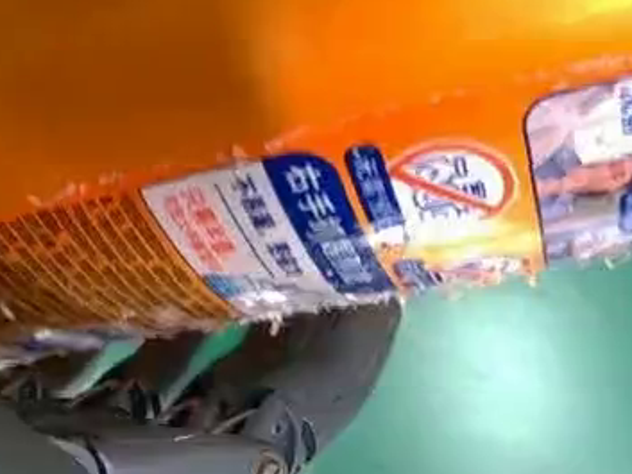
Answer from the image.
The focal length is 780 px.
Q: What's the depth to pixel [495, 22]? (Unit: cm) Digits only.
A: 9.1
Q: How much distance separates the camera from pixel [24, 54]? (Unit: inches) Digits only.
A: 3.9
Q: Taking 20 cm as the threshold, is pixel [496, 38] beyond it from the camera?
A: no
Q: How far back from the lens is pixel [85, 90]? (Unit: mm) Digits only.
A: 99
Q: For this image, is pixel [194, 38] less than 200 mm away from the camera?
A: yes
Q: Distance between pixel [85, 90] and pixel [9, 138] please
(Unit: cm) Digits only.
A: 1.4
